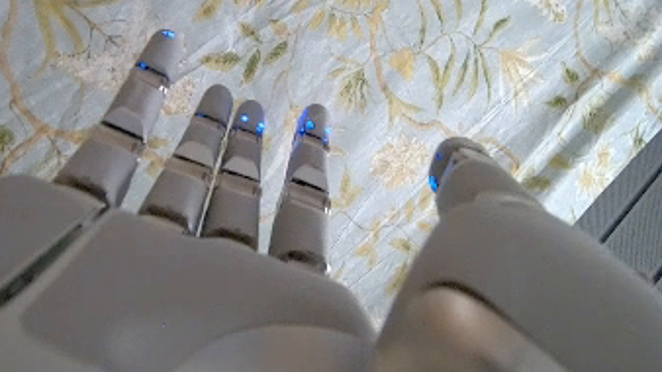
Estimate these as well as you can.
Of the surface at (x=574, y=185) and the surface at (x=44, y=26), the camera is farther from the surface at (x=574, y=185).
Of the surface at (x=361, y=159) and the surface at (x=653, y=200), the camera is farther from the surface at (x=653, y=200).
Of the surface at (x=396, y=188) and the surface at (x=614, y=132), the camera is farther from the surface at (x=614, y=132).
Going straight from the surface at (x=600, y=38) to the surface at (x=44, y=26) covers 83.3 centimeters.
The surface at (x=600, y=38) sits 77.4 centimeters from the camera.
